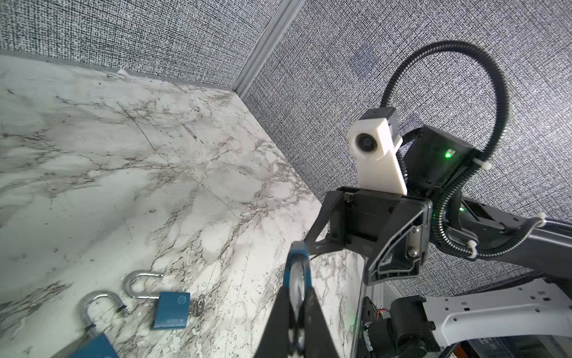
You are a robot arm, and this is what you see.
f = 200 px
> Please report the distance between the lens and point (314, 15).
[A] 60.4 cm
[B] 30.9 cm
A
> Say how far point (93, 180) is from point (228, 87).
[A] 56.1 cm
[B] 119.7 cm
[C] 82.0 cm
A
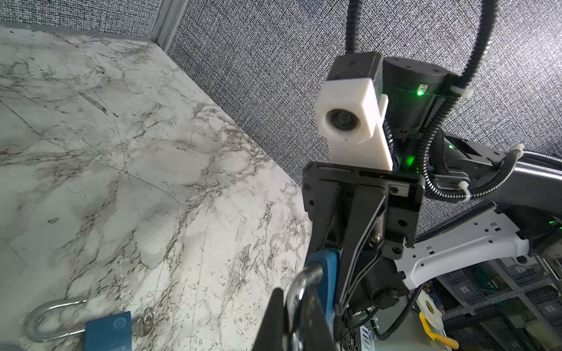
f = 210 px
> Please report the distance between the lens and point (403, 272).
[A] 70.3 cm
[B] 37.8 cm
B
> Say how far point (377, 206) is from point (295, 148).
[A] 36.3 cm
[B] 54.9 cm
B
